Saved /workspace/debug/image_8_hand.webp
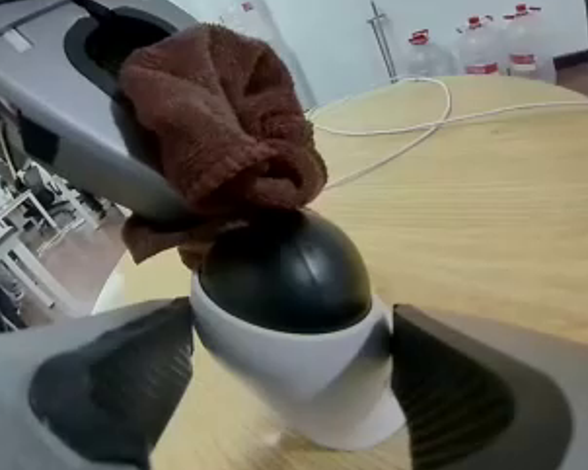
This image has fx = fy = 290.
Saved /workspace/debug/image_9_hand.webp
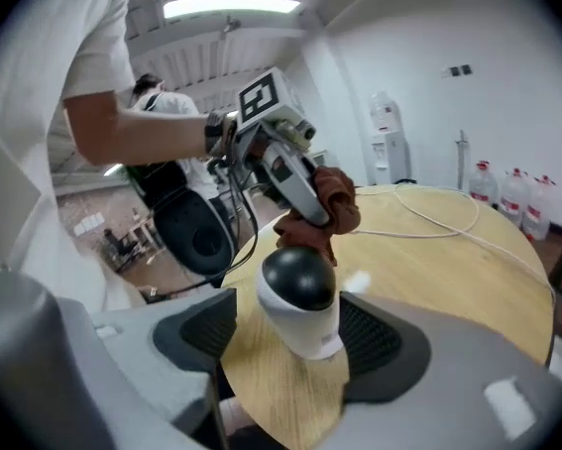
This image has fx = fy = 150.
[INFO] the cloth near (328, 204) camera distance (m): 0.13
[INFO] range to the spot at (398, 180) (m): 1.32
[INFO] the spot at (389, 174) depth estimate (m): 1.32
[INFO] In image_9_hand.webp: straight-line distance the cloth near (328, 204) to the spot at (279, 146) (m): 0.08
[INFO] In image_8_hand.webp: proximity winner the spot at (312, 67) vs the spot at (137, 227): spot at (137, 227)
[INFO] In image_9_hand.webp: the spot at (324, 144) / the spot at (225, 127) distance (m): 2.45
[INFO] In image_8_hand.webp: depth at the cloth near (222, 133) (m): 0.06
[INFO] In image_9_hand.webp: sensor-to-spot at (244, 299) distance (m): 0.25
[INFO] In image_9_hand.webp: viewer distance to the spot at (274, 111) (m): 0.12
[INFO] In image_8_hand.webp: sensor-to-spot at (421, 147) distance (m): 0.32
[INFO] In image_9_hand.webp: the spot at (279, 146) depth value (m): 0.14
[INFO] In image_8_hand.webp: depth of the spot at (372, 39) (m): 1.40
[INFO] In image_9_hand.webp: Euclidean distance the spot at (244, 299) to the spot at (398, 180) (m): 1.81
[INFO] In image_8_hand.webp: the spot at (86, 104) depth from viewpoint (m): 0.07
